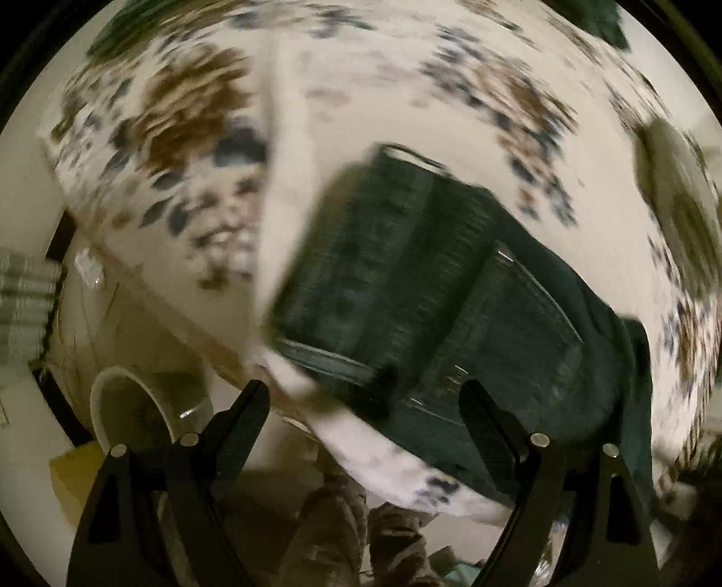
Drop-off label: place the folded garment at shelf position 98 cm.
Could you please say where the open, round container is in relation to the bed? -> The open, round container is on the floor next to the bed.
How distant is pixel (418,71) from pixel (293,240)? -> Straight line: 18.6 cm.
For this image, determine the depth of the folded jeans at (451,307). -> Close to 15.9 cm.
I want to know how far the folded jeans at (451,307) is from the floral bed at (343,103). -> Estimated: 16.5 cm.
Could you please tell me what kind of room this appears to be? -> A bedroom
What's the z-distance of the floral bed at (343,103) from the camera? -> 16.4 cm or so.
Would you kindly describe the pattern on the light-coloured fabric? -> It has a floral pattern with brown flowers and dark bluish leaves.
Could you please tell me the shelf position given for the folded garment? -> The shelf position given for the folded garment is 98 cm.
